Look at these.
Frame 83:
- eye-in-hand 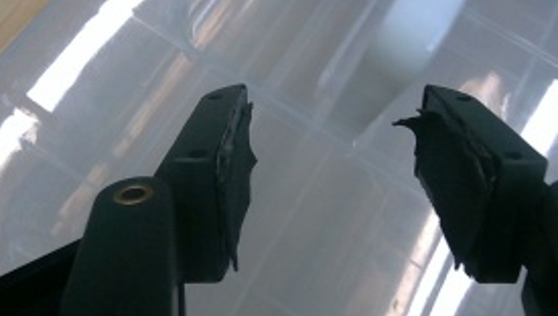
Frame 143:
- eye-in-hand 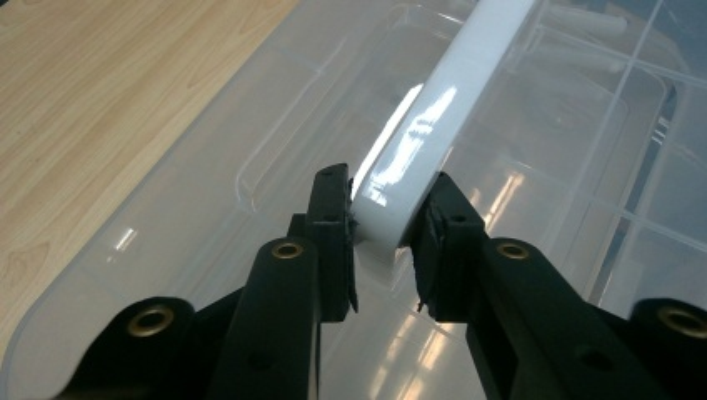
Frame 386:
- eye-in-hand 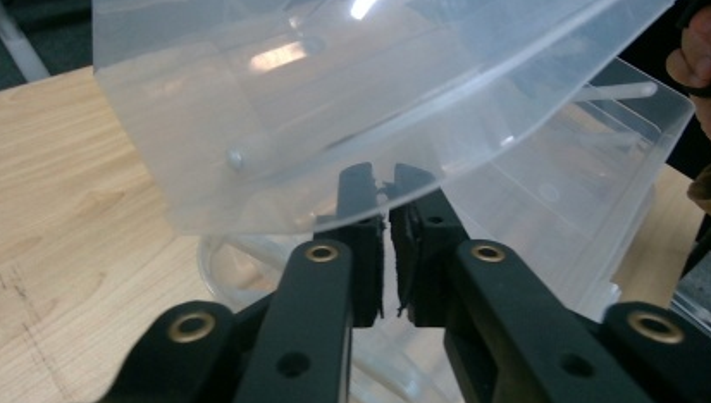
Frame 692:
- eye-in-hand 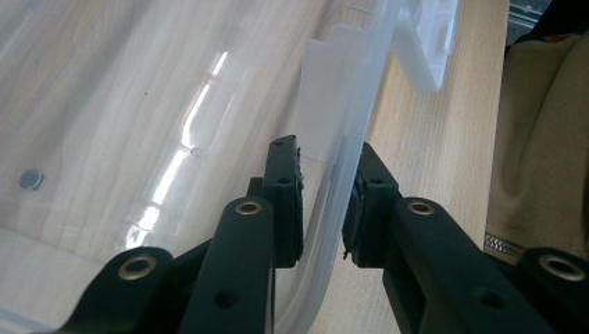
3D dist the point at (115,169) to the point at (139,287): 5.5 inches
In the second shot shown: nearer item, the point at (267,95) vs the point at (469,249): The point at (469,249)
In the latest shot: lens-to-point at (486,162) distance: 7.2 inches
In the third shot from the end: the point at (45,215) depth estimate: 11.4 inches
